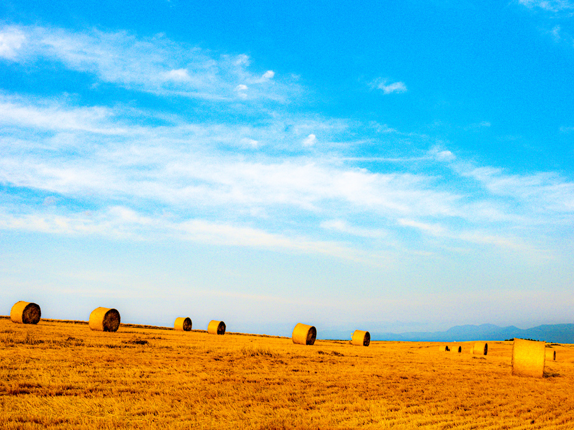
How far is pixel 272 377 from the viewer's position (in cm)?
1328

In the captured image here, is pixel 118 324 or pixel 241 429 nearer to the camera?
pixel 241 429

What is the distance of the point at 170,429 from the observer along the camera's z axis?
288 inches

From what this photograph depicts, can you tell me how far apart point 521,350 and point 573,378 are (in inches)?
85.5

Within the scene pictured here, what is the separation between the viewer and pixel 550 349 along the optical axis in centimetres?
3313

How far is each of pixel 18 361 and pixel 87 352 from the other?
3.42 m

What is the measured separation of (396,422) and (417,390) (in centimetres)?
428

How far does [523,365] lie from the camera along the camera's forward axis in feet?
62.1

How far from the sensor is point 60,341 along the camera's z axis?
59.9 feet

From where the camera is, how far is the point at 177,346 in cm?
2058

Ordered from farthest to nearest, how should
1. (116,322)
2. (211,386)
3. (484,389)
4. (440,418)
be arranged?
1. (116,322)
2. (484,389)
3. (211,386)
4. (440,418)

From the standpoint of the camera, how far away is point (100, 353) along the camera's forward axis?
52.5 ft

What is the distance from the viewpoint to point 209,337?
103 ft

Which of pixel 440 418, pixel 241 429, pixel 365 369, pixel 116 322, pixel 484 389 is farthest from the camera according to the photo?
pixel 116 322

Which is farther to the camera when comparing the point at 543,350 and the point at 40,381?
the point at 543,350

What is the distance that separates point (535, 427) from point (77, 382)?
10.0 m

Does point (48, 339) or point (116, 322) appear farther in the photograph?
point (116, 322)

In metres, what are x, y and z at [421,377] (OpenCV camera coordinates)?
(4.66, 5.65, 15.53)

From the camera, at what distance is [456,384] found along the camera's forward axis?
14.1m

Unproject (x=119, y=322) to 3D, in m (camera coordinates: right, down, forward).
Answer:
(-11.15, 7.17, 29.90)

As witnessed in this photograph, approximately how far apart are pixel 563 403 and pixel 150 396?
10746 millimetres

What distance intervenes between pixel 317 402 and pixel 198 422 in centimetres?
343

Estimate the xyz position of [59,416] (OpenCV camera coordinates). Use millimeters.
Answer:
(-3908, 3476, 7743)
